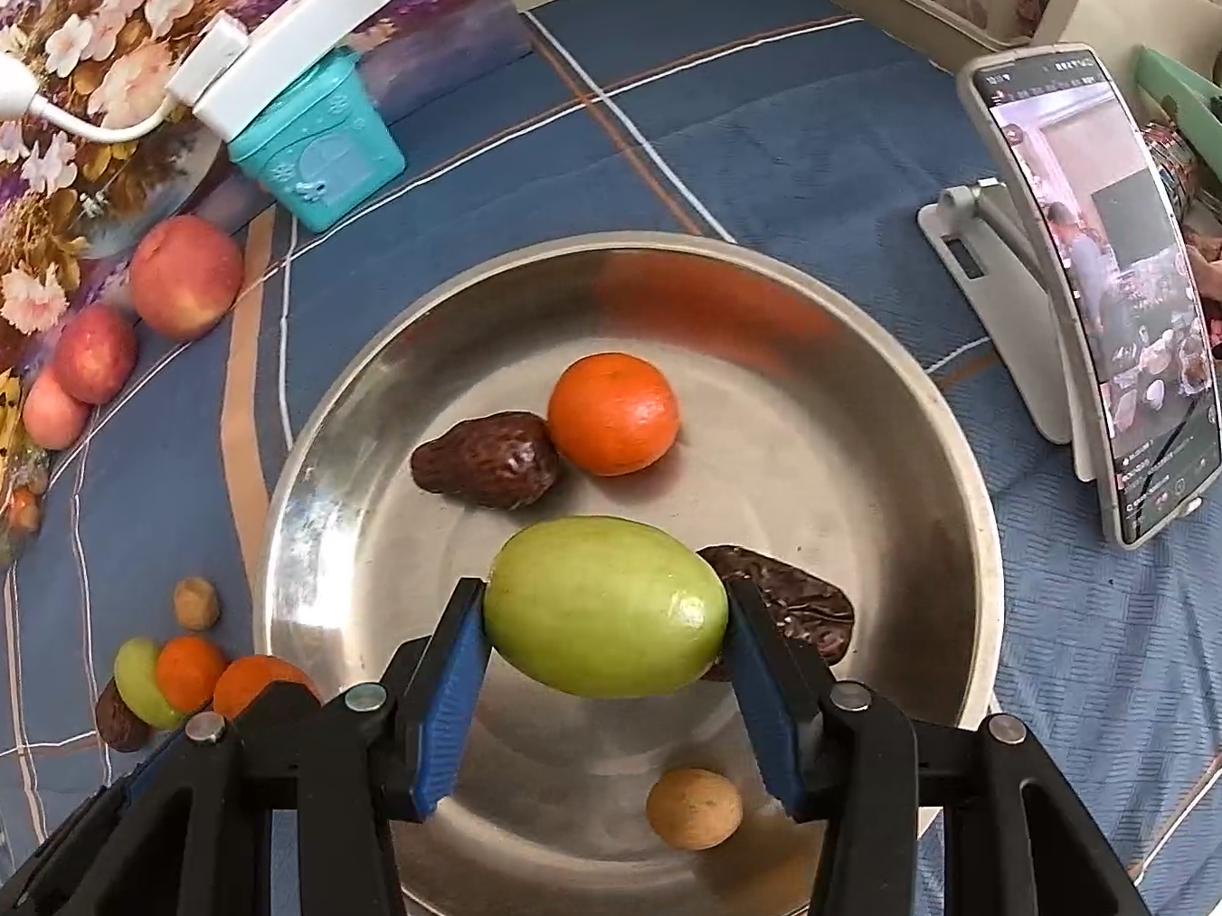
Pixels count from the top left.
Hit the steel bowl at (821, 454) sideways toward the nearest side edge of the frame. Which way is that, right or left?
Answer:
right
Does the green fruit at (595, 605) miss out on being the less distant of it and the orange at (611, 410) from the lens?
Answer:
no
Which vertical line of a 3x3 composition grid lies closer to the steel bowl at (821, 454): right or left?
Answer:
right
